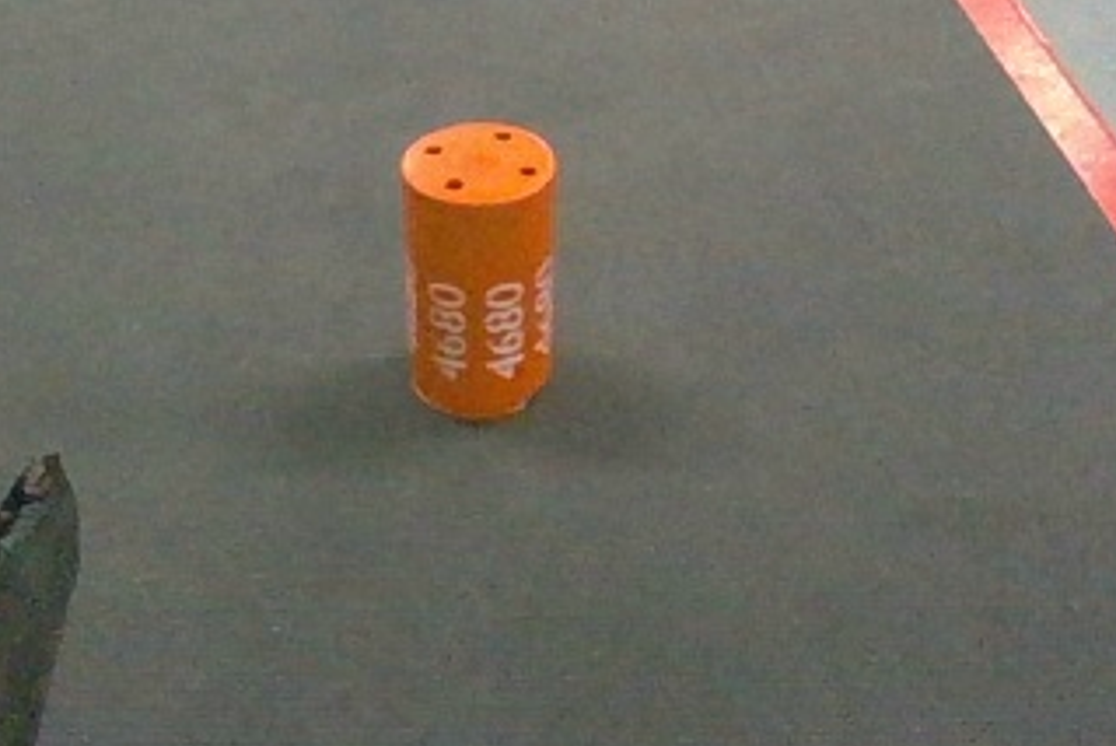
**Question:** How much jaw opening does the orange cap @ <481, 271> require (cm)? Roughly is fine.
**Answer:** 4 cm

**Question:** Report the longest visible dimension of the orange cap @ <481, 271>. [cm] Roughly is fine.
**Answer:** 9 cm

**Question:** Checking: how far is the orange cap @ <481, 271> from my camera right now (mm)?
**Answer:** 398 mm

